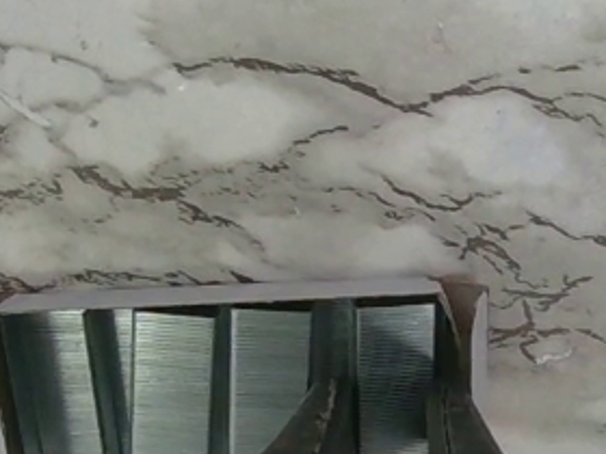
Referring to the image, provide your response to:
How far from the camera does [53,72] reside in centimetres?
14.3

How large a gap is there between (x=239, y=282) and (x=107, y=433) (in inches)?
1.41

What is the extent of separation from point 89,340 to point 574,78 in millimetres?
87

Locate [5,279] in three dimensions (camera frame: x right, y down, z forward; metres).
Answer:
(-0.045, 0.008, 0.153)

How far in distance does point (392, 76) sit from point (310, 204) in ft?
0.076

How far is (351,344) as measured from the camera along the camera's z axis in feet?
0.502

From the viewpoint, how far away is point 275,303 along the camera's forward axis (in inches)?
6.07

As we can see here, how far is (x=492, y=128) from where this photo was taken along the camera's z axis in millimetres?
142

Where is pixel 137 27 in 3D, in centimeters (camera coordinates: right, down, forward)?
(-2.3, -2.8, 14.0)

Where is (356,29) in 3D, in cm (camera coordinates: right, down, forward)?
(0.8, -2.9, 13.9)

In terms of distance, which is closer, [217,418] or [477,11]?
[477,11]

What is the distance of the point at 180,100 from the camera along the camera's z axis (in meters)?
0.143

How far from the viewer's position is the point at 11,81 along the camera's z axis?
0.143m

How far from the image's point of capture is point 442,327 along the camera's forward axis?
15.3 centimetres

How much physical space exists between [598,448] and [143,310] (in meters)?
0.081

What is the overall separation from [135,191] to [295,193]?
0.95 inches

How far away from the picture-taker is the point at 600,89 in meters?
0.140

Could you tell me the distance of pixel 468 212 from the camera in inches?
5.76
